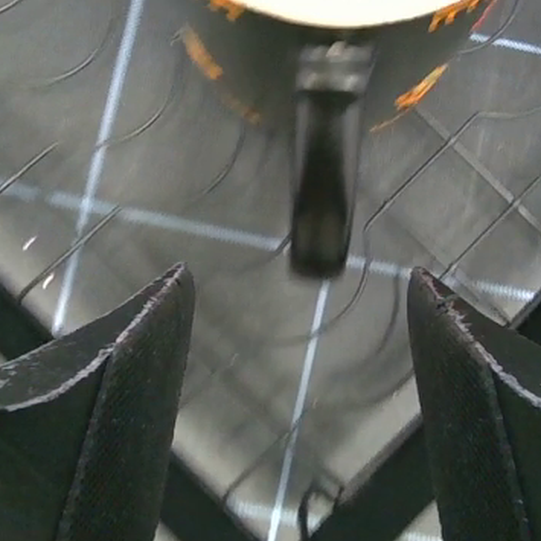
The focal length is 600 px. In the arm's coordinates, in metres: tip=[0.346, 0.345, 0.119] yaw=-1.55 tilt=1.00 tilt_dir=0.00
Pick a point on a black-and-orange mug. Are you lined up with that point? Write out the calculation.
Black-and-orange mug: at (339, 17)
Spot straight below the gripper: (298, 285)
Error right in the picture ≈ 0.007 m
Error up in the picture ≈ 0.053 m
Picture right, in the arm's axes = (cos(yaw), sin(yaw)) = (cos(-1.55), sin(-1.55)) = (0.021, -1.000)
Picture up, in the arm's axes = (-sin(yaw), cos(yaw)) = (1.000, 0.021)
Move = error right * picture right + error up * picture up = 0.007 * (0.021, -1.000) + 0.053 * (1.000, 0.021) = (0.053, -0.006) m
Target = tip + move = (0.346, 0.345) + (0.053, -0.006) = (0.399, 0.339) m
Distance to move = sqrt(0.053^2 + (-0.006)^2) = 0.053 m
Lined up (within 0.02 m)? 0.053 >= 0.02, so no
